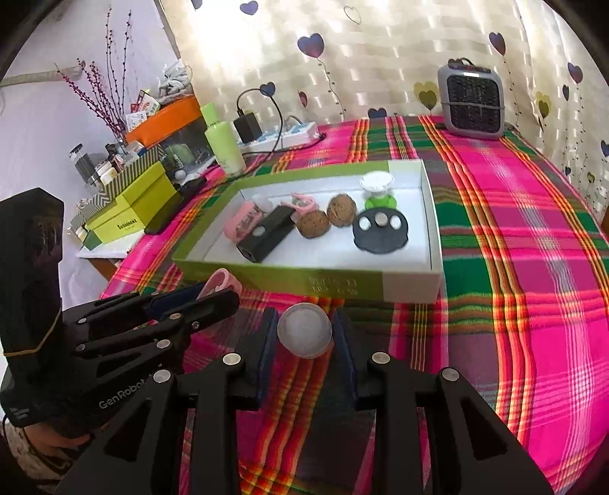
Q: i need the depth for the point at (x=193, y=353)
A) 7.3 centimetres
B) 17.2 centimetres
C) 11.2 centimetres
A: B) 17.2 centimetres
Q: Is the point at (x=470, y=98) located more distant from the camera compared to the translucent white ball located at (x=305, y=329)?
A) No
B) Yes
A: B) Yes
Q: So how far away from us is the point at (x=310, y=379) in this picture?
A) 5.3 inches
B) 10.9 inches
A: A) 5.3 inches
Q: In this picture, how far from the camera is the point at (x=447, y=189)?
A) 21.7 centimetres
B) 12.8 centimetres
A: A) 21.7 centimetres
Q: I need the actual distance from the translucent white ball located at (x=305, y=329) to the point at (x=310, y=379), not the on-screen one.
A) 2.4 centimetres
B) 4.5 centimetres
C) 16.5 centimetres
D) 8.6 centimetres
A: B) 4.5 centimetres
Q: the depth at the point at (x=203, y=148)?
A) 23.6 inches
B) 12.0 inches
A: A) 23.6 inches
